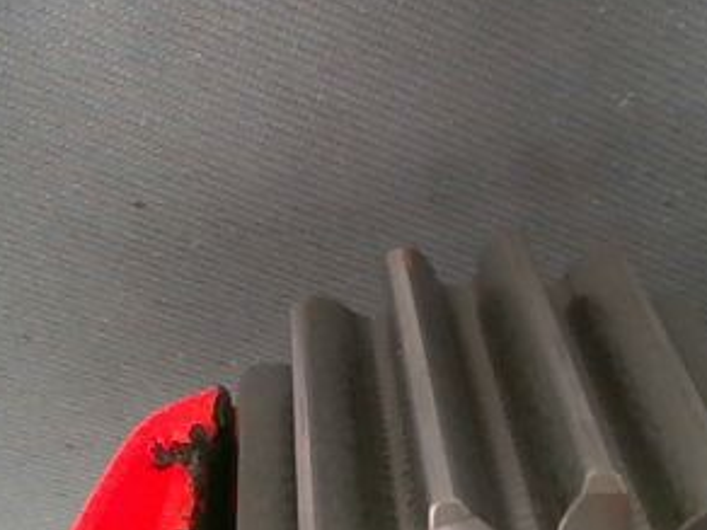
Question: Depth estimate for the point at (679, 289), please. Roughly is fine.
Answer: ~124 mm

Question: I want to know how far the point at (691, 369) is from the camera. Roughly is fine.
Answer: ~80 mm

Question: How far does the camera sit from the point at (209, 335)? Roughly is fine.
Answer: ~127 mm

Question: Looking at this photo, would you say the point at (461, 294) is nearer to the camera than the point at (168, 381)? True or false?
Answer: true

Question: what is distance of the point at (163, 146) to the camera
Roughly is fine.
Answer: ~110 mm

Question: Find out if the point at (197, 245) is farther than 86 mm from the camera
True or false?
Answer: true

